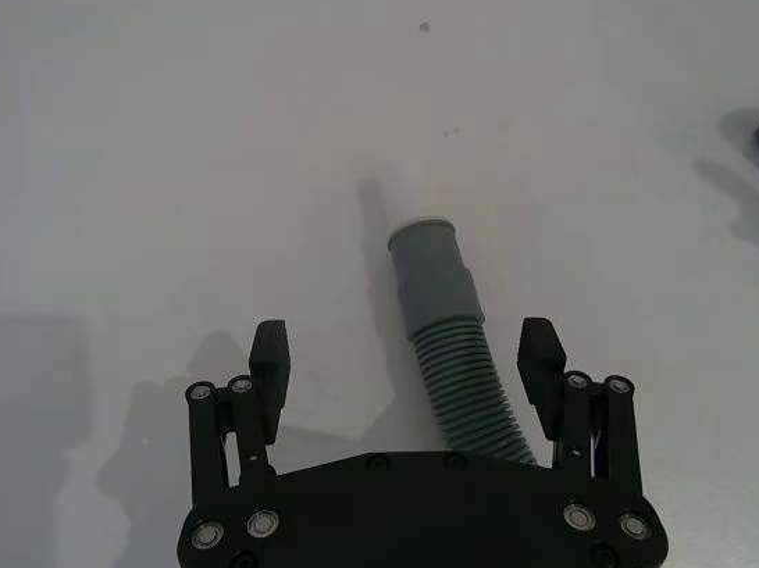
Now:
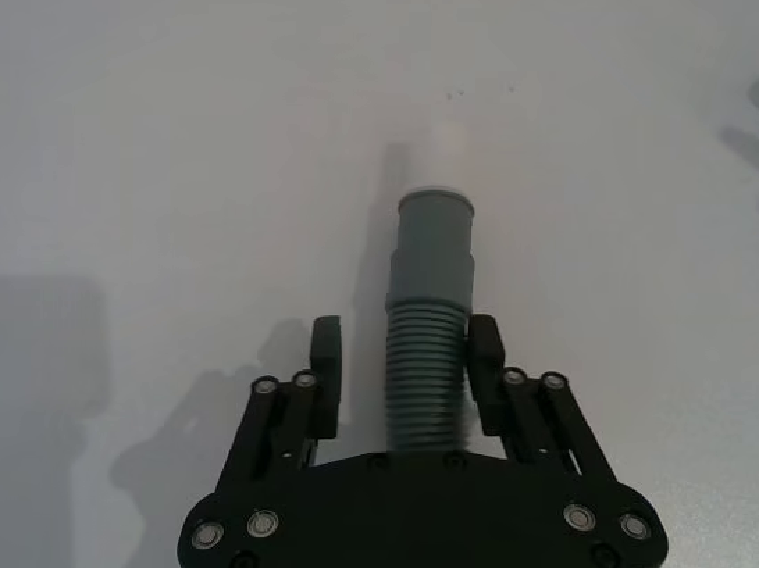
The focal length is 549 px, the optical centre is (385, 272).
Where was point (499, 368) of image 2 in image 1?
moved
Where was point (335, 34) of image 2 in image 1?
[334, 83]
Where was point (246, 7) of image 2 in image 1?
[251, 61]
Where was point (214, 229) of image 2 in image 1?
[227, 267]
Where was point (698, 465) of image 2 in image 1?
[686, 476]
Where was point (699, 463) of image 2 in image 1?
[687, 473]
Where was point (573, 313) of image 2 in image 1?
[563, 336]
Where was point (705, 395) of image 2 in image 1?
[689, 409]
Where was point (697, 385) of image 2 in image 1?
[681, 400]
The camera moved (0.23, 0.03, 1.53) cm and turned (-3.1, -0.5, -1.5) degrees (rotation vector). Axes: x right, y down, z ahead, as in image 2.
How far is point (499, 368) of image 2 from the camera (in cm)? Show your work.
Match in image 1: it moved, so can't triangulate
Estimated depth ≈ 16.0 cm
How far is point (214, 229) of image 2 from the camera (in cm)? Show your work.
Match in image 1: (227, 267)
Lens distortion: small
With the camera's turn undone = (227, 267) rotated by (3.1, 0.5, 1.5) degrees = (232, 233)
Shift in x = 232 − 214 = 18 px
Pixels from centre = 232 − 385 = -153 px
Depth = (focal length × move right − pixels from centre × move ahead) ÷ shift = (549 × 0.23 − (-153) × 1.53) ÷ 18 = (126.27 − (-234.09)) ÷ 18 = 360.36 ÷ 18 = 20.0 cm
